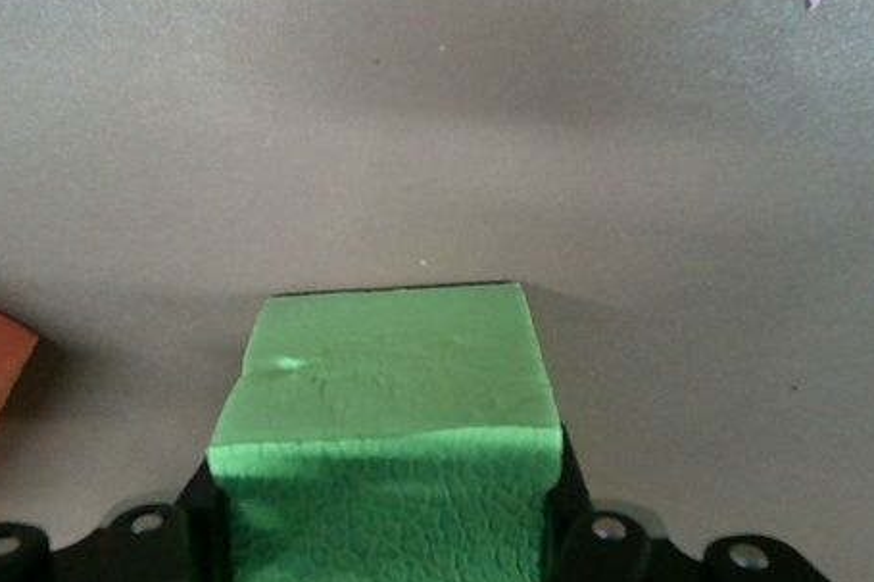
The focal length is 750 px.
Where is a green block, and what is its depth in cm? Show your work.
Pixel: (385, 454)
Edge pixels: (212, 467), (559, 467)
Apparent span = 559 − 212 = 347 px
Actual span ≈ 6.0 cm
Depth = focal length × actual span ÷ apparent span = 750 × 6.0 ÷ 347 = 13.0 cm
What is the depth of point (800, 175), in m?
0.18
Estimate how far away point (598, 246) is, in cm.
17.9
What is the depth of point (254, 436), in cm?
12.8
